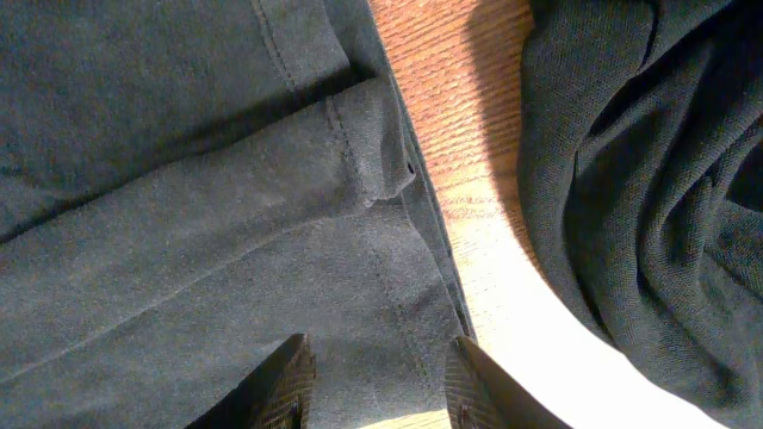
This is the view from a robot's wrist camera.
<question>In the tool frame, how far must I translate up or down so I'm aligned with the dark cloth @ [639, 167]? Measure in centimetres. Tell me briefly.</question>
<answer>You'd move 3 centimetres up.</answer>
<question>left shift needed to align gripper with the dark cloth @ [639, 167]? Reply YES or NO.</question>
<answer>NO</answer>
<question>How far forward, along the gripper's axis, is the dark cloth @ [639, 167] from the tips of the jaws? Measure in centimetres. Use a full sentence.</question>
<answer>Along the gripper's pointing direction, the dark cloth @ [639, 167] lies ahead of the fingertips by 5 centimetres.</answer>
